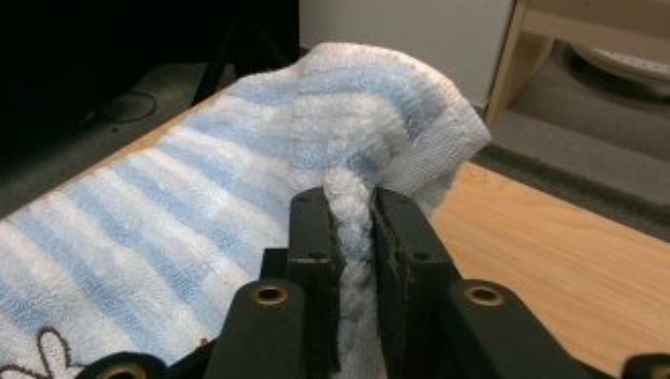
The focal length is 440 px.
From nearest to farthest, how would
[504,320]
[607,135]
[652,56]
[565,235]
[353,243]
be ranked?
[504,320] < [353,243] < [565,235] < [652,56] < [607,135]

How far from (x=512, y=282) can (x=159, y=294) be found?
0.26 metres

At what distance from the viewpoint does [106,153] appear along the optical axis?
53.65 inches

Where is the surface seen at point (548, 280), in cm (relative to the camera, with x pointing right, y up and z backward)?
(14.8, -6.3, -31.2)

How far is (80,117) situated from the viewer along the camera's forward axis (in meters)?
1.39

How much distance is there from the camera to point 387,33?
1.39 metres

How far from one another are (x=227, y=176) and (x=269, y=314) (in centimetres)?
8.6

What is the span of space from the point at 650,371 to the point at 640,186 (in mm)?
1421

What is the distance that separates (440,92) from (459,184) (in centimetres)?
27.4

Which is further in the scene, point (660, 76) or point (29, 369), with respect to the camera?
point (660, 76)

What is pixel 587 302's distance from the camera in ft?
0.98

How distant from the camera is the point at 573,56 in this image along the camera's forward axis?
1.76 metres

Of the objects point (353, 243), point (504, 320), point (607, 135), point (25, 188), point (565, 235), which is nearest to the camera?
point (504, 320)

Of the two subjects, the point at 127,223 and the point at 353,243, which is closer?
the point at 353,243

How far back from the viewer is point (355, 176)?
0.11 metres

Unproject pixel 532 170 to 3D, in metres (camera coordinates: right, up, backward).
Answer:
(0.571, 0.056, -1.314)

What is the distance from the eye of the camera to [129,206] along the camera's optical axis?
0.439 feet

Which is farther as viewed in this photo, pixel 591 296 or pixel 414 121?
pixel 591 296

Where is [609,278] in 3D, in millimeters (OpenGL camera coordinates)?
(190, -61, -314)

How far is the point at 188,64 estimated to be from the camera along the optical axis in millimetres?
1736

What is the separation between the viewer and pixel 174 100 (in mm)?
1566

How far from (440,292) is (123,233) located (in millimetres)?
94
